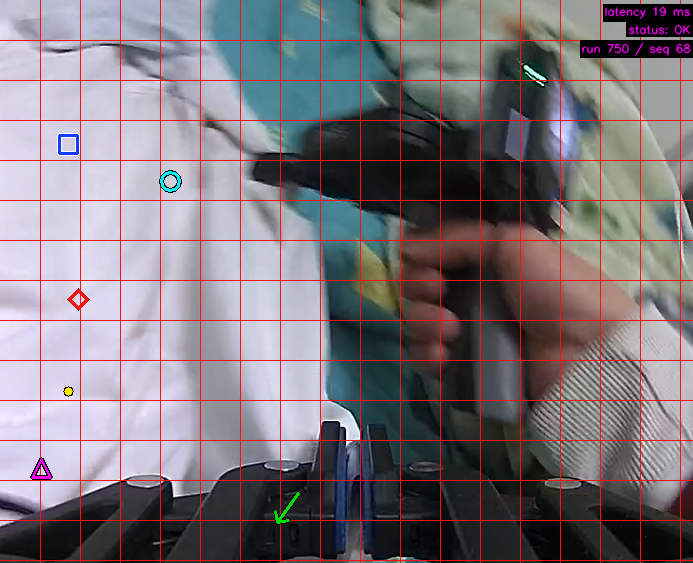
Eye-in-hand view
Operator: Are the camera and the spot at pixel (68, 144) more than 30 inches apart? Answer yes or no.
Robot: no
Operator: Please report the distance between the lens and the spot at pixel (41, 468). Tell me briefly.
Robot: 8.2 inches or so.
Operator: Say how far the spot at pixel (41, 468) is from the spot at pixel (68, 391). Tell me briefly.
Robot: Best guess: 1.4 inches.
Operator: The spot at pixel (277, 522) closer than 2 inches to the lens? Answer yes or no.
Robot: no
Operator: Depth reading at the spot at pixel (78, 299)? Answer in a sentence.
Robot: I'd estimate 10.0 inches.
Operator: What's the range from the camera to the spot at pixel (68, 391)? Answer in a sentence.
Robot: It's about 9.1 inches away.
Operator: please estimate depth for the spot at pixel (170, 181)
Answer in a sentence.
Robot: It's about 13.6 inches away.
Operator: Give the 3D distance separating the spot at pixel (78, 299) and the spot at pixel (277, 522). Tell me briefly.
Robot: Roughly 7.6 inches in a straight line.
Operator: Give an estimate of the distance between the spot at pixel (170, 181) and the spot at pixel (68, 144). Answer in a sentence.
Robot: It comes to 2.5 inches.
